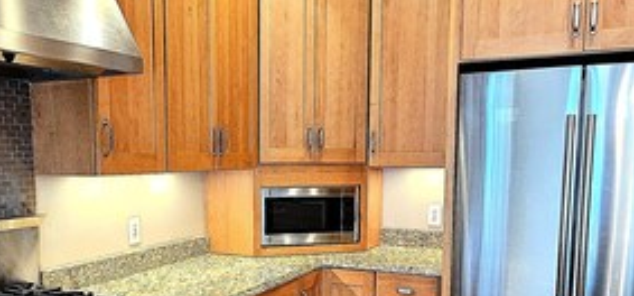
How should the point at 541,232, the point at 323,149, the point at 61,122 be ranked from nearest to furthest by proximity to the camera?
the point at 61,122 → the point at 541,232 → the point at 323,149

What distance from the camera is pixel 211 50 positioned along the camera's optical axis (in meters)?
2.65

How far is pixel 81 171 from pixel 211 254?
122 centimetres

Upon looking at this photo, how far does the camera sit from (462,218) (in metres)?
2.63

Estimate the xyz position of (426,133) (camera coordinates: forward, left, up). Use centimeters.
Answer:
(313, -52, 6)

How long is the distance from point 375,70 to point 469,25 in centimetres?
66

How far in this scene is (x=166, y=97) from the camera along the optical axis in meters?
2.36

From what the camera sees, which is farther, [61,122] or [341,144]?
[341,144]

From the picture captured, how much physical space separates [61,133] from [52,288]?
1.85ft

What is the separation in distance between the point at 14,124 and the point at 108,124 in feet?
1.17

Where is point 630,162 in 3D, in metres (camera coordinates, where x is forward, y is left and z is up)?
(2.38, -1.13, -0.07)

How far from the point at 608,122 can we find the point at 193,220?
1895 millimetres

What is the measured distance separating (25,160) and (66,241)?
0.35 m

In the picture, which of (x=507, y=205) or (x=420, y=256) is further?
(x=420, y=256)

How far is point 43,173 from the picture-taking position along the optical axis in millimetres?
2153

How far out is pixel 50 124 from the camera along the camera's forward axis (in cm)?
212

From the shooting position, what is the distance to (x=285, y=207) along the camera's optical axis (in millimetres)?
3152

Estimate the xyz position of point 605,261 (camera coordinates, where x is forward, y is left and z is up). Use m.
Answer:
(2.40, -1.07, -0.43)

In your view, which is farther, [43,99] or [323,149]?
[323,149]

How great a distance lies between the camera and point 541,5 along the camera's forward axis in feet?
8.45

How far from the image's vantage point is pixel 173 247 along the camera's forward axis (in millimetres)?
2894

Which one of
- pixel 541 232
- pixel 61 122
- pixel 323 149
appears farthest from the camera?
pixel 323 149

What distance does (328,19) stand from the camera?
3.17 meters
